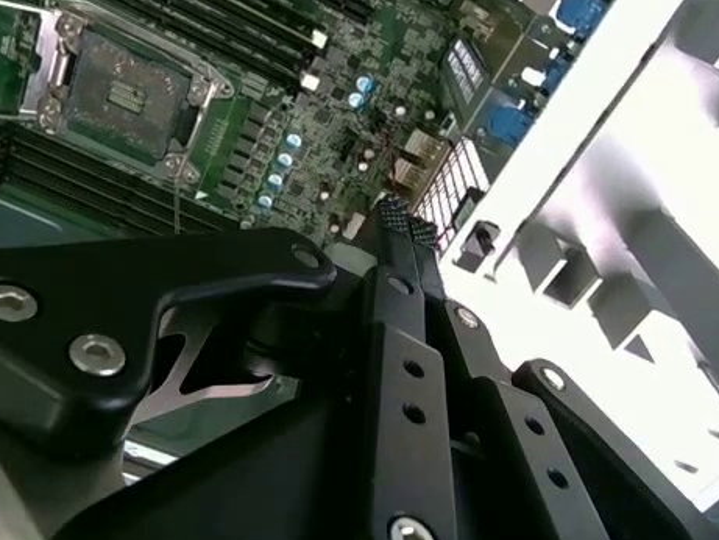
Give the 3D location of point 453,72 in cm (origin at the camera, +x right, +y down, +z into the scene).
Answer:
(4.4, -9.2, 29.1)

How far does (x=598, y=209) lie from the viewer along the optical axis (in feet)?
1.257

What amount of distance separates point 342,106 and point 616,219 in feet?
0.605

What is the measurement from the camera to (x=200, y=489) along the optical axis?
65 millimetres

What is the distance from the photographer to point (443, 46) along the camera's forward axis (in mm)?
322

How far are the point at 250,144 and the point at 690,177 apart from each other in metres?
0.259

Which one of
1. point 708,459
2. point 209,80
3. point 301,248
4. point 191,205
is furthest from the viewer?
point 708,459

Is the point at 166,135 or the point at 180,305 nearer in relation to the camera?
the point at 180,305

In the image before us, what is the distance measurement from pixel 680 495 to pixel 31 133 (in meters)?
0.361

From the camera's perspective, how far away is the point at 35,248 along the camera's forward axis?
8.3 centimetres

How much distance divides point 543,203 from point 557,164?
0.638 ft

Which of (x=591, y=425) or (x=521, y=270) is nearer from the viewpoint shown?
(x=591, y=425)

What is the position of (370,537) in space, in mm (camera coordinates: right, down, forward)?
(1, 26, 61)

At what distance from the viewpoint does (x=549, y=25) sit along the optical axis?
0.214m

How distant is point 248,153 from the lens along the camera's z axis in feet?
1.143

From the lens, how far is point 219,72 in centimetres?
32.8

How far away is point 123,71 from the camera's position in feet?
1.072

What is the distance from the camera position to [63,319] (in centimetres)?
7.5

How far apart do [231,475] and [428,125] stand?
29.1 cm

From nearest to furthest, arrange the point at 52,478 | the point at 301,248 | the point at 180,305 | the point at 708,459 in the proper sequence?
the point at 52,478
the point at 180,305
the point at 301,248
the point at 708,459

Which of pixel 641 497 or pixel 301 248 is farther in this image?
pixel 301 248

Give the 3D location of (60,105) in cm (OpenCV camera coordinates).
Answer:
(-16.4, -9.0, 33.5)

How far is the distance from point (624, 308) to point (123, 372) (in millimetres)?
379
